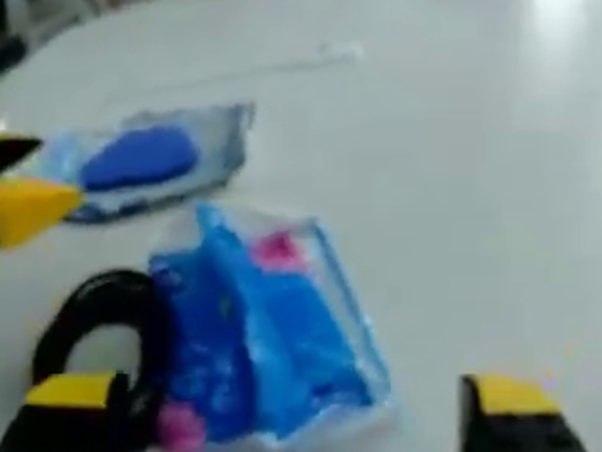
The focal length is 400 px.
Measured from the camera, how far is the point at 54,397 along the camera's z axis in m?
0.09

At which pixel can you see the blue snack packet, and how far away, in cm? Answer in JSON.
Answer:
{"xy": [269, 325], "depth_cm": 17.2}

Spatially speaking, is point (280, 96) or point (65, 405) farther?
point (280, 96)

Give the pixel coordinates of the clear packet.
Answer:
(145, 157)

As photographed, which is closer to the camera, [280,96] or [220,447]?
[220,447]

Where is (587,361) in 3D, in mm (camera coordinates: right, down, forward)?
(144, 70, 159)

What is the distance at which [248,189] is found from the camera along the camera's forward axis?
0.29 metres

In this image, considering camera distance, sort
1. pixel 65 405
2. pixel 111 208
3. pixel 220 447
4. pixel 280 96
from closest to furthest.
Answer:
pixel 65 405, pixel 220 447, pixel 111 208, pixel 280 96

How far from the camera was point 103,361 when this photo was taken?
201 mm

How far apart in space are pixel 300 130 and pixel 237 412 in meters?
0.23

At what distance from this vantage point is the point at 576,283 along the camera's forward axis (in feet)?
0.62

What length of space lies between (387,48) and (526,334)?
355mm

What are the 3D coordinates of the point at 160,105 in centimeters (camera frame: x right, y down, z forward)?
(-15.0, -12.8, 40.5)

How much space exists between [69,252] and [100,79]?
36.0cm

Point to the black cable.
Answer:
(96, 319)

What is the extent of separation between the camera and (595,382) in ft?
0.49

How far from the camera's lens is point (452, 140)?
0.29 metres

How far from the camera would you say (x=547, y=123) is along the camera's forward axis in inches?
11.46

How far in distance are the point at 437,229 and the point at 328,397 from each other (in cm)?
12.1

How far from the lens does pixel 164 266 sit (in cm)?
22.5
